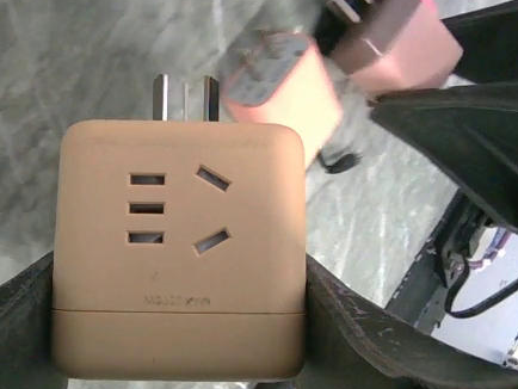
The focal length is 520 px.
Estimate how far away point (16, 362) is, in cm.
9.9
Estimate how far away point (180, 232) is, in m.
0.112
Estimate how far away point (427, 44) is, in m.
0.221
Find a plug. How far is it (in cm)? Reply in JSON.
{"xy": [278, 88], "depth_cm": 19.8}
